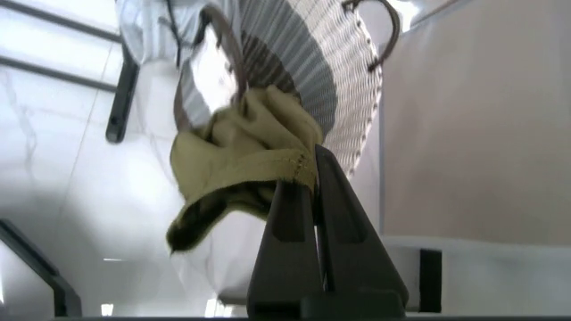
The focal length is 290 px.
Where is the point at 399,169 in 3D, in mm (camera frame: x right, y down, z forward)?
(410, 31, 1030)

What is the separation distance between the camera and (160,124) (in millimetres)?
804

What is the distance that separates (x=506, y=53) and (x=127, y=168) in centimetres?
107.9

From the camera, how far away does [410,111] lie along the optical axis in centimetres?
102.0

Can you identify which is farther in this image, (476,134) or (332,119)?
(476,134)

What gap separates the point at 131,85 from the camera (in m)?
0.766

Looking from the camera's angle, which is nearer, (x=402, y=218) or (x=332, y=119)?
(x=332, y=119)

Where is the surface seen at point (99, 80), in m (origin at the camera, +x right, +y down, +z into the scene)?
(-0.481, -0.211, 0.755)

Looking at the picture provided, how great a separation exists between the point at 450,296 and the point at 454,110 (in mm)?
624

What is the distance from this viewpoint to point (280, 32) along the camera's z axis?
0.733m

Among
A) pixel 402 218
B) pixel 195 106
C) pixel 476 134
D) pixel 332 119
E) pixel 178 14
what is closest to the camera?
pixel 178 14

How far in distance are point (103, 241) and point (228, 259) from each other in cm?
32.0

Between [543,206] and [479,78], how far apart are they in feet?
1.305

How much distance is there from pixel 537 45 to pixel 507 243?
520 millimetres

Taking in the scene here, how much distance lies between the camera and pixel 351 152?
52.5cm

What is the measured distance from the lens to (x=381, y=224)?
1.060m

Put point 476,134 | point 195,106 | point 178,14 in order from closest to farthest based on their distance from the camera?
point 178,14 < point 195,106 < point 476,134

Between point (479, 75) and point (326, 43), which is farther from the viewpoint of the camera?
point (479, 75)

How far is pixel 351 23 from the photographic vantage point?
0.566m

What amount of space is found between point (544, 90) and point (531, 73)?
0.060 metres

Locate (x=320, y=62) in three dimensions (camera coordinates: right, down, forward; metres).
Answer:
(0.088, -0.232, 0.684)

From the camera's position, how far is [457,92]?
905 mm

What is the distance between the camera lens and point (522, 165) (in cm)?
72.9
